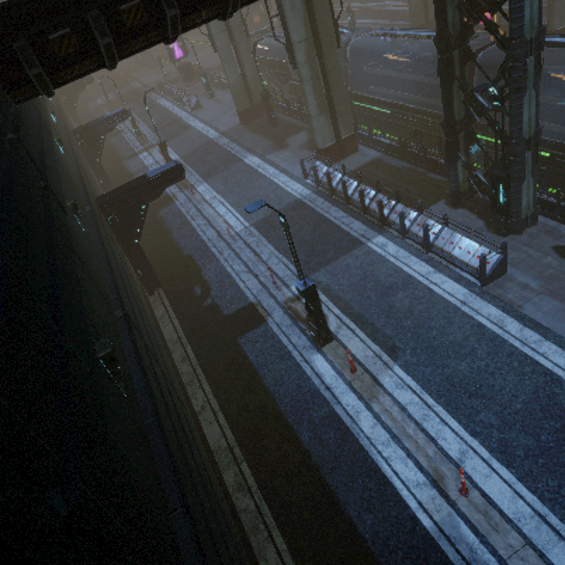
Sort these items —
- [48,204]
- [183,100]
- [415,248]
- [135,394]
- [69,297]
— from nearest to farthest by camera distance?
[69,297], [48,204], [135,394], [415,248], [183,100]

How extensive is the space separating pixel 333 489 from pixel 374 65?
20.2m

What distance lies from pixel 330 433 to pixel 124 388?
765cm

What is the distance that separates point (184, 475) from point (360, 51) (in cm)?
2381

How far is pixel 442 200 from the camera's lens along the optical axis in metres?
19.1

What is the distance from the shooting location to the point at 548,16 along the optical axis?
25.7 meters

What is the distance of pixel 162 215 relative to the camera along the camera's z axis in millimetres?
24352

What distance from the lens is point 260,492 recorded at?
12179 millimetres

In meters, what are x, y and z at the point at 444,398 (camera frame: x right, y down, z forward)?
(4.09, 2.89, 12.93)

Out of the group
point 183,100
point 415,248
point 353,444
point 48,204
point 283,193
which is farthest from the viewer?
point 183,100

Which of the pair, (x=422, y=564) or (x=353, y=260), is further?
(x=353, y=260)

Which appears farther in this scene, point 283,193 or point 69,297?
point 283,193

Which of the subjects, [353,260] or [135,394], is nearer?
[135,394]

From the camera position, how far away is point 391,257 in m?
17.3

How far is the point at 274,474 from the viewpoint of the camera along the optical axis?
12439 mm

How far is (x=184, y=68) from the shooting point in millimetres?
42733

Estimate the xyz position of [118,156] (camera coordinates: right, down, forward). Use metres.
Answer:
(-13.17, -10.09, 33.67)

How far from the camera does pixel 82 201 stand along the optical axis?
13543 millimetres

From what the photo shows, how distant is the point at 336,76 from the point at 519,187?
1006cm

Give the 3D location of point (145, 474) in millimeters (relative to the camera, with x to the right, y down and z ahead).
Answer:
(-1651, 2227, 5501)

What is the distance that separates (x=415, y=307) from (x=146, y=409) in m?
10.4

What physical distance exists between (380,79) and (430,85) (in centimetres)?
255

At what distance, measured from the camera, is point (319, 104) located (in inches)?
838
